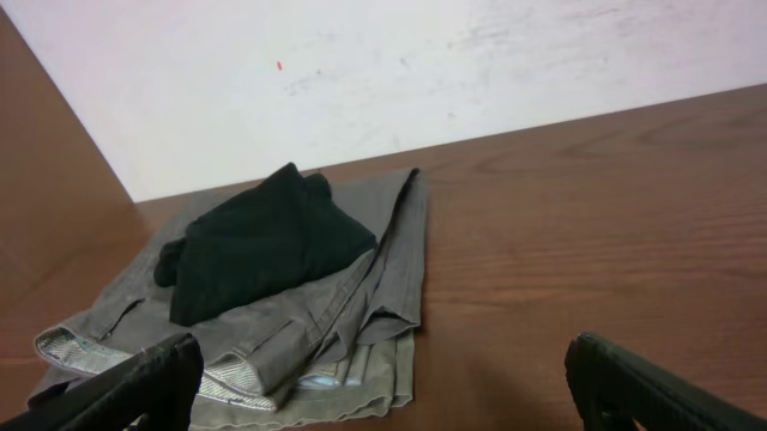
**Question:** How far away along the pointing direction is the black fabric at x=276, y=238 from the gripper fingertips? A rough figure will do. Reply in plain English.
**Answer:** 22 centimeters.

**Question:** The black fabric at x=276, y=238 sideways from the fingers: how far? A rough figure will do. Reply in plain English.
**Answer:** Just about 10 centimeters to the left.

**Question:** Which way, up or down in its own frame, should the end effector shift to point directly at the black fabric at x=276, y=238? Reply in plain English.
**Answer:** You'd move down.

